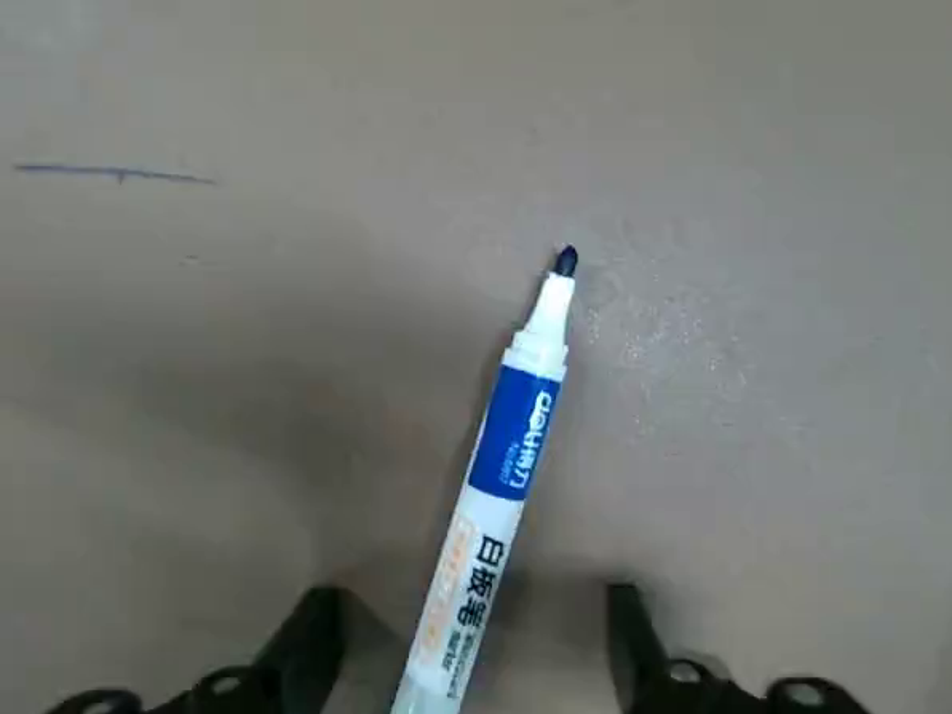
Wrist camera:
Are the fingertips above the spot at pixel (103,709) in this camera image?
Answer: Yes.
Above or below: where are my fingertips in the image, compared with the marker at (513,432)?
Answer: In the image, the fingertips are below the marker at (513,432).
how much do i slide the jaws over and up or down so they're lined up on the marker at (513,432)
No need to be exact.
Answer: Jog 0.01 meters to the right and 0.05 meters up.
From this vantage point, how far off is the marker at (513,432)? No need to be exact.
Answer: 0.14 meters or so.
